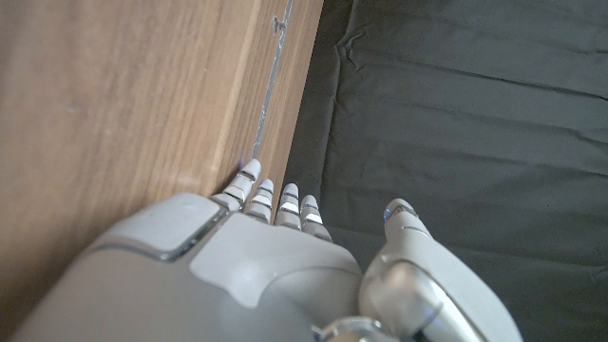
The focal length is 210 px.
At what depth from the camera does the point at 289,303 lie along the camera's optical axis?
0.198 ft

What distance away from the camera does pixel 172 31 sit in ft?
0.28

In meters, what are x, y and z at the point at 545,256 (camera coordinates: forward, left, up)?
(0.495, -0.558, -0.168)

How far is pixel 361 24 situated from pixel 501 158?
1.431 feet

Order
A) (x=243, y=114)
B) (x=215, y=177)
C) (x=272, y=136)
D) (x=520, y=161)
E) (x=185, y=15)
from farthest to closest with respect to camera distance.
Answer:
(x=520, y=161)
(x=272, y=136)
(x=243, y=114)
(x=215, y=177)
(x=185, y=15)

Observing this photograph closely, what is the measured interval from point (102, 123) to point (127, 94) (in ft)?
0.04

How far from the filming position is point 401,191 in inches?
19.27

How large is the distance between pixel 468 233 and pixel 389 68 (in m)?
0.40

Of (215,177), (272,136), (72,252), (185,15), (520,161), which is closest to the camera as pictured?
(72,252)

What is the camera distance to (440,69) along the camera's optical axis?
49.3cm

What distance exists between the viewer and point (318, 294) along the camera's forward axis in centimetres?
6.3

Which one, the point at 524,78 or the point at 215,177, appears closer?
the point at 215,177

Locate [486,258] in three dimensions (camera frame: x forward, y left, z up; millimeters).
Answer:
(493, -418, -173)

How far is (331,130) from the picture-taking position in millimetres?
494

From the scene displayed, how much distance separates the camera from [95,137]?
6.6 centimetres

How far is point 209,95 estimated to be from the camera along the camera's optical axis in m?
0.12

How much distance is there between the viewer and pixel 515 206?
49.0 cm

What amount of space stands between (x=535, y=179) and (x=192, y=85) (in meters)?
0.70

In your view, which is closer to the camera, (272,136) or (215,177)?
(215,177)

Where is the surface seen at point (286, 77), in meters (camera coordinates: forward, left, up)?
(0.298, 0.030, 0.132)

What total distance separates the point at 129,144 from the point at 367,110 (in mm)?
483

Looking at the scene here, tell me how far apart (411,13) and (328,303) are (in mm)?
638

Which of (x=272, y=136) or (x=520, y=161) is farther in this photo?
(x=520, y=161)
